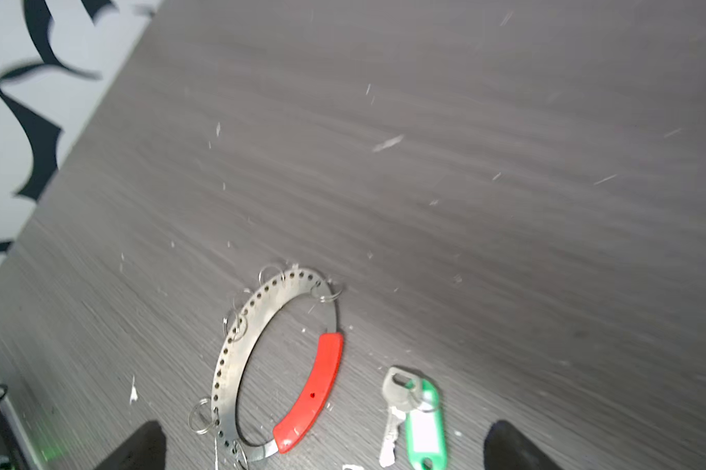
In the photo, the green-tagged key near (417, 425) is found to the right of the gripper.
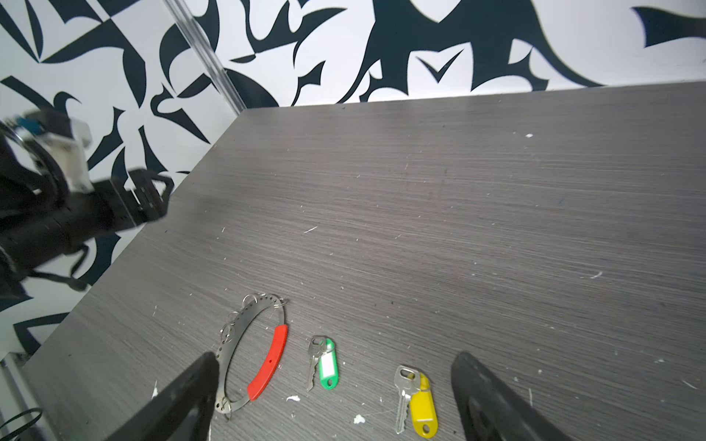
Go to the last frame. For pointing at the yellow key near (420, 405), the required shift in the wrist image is down.
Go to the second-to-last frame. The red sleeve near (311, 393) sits 14.8 centimeters from the gripper's fingertips.
